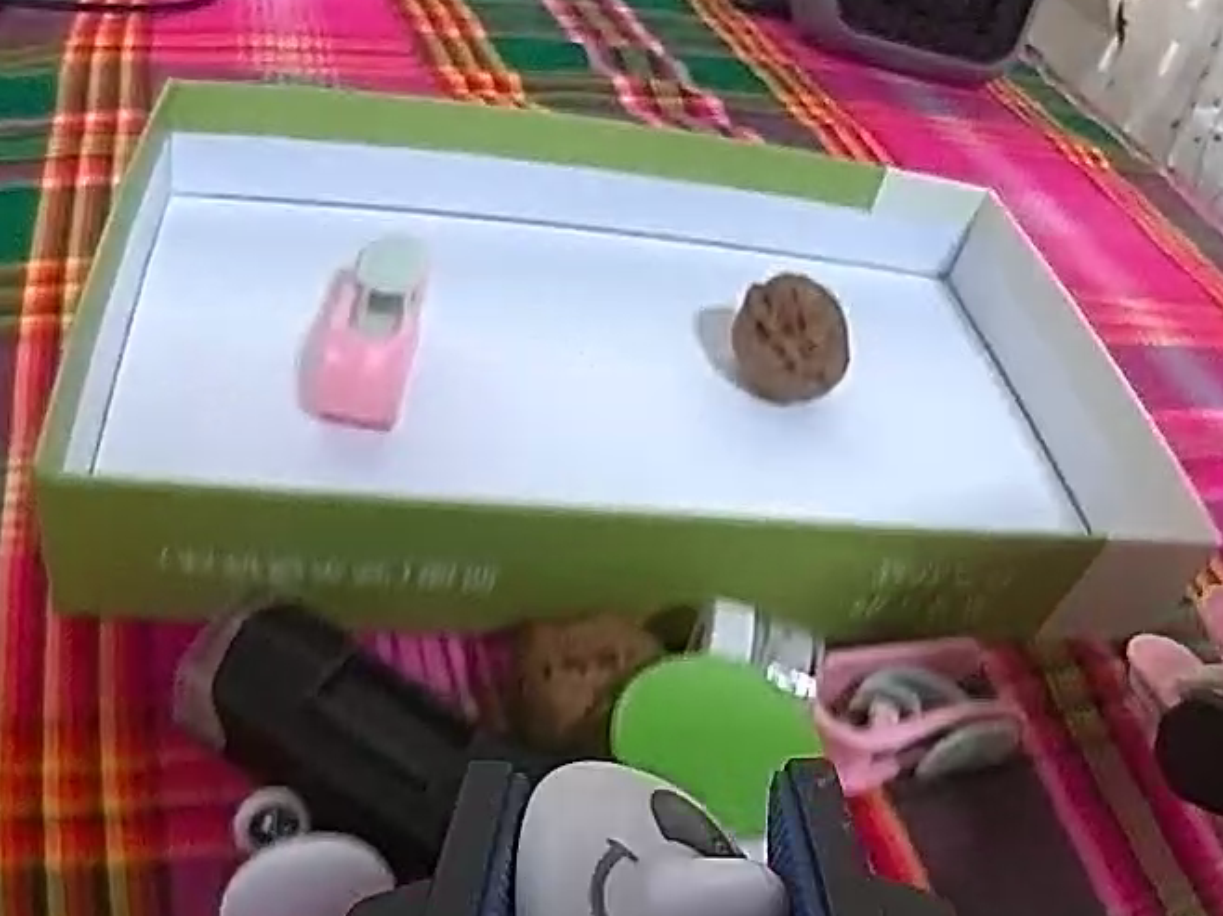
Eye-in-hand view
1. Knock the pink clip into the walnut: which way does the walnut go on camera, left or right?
right
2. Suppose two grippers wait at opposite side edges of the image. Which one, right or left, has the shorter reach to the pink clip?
left
